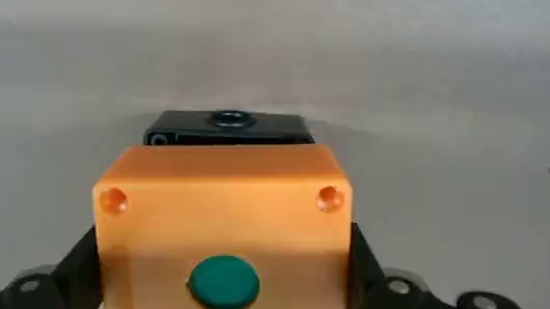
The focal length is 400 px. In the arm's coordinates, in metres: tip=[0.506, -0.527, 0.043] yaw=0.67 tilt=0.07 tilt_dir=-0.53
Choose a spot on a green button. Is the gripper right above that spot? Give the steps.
Green button: at (223, 284)
Going straight down, the gripper lands at: (229, 230)
Gap right in the picture ≈ -0.001 m
Gap up in the picture ≈ 0.002 m
Picture right, in the arm's axes = (cos(yaw), sin(yaw)) = (cos(0.67), sin(0.67)) = (0.784, 0.621)
Picture up, in the arm's axes = (-sin(yaw), cos(yaw)) = (-0.621, 0.784)
Move = gap right * picture right + gap up * picture up = -0.001 * (0.784, 0.621) + 0.002 * (-0.621, 0.784) = (-0.002, 0.001) m
New position = tip + move = (0.506, -0.527) + (-0.002, 0.001) = (0.504, -0.526) m
Distance to move = sqrt((-0.002)^2 + 0.001^2) = 0.002 m
Lined up (within 0.02 m)? 0.002 < 0.02, so yes
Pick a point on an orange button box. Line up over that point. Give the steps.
Orange button box: at (223, 208)
Going straight down, the gripper lands at: (229, 230)
Gap right in the picture ≈ 0.000 m
Gap up in the picture ≈ 0.027 m
Picture right, in the arm's axes = (cos(yaw), sin(yaw)) = (cos(0.67), sin(0.67)) = (0.784, 0.621)
Picture up, in the arm's axes = (-sin(yaw), cos(yaw)) = (-0.621, 0.784)
Move = gap right * picture right + gap up * picture up = 0.000 * (0.784, 0.621) + 0.027 * (-0.621, 0.784) = (-0.017, 0.021) m
New position = tip + move = (0.506, -0.527) + (-0.017, 0.021) = (0.489, -0.506) m
Distance to move = sqrt((-0.017)^2 + 0.021^2) = 0.027 m
Lined up before the move (within 0.02 m)? 0.027 >= 0.02, so no
